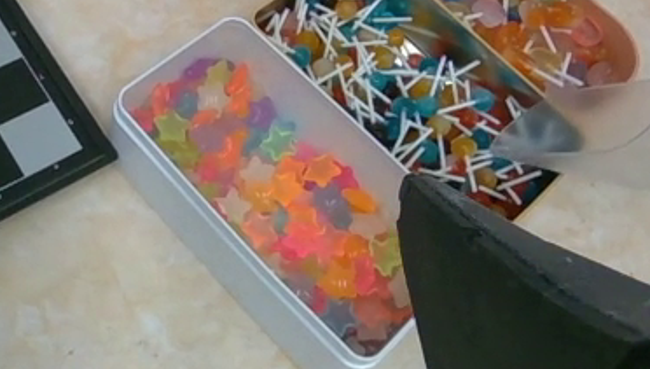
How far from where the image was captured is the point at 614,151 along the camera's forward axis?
0.404 m

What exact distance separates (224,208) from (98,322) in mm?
92

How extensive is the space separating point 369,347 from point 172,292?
0.108 m

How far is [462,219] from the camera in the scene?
0.410 ft

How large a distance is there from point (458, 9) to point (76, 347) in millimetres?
325

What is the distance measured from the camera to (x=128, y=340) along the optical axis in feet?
1.313

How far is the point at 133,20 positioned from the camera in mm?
483

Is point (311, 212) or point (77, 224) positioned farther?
point (311, 212)

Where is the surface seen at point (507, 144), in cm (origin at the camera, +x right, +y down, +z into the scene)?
(10.4, -2.5, 47.4)

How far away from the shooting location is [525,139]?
0.467 metres

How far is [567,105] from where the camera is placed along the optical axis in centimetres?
46.5

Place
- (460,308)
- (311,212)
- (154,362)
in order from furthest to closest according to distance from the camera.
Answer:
(311,212)
(154,362)
(460,308)

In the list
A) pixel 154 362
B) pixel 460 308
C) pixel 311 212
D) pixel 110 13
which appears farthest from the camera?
pixel 110 13

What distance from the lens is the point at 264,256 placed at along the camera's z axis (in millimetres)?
426

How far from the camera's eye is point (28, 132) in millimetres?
407

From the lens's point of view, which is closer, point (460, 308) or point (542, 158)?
point (460, 308)

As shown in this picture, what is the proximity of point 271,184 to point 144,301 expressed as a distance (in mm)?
99

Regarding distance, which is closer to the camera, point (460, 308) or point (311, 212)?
point (460, 308)

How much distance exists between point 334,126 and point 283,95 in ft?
0.123

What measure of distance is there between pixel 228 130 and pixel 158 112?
0.043 m

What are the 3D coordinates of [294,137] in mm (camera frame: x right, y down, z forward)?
(-20, -29, 462)

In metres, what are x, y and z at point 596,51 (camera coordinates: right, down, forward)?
(0.178, -0.091, 0.541)

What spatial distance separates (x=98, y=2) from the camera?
0.481m
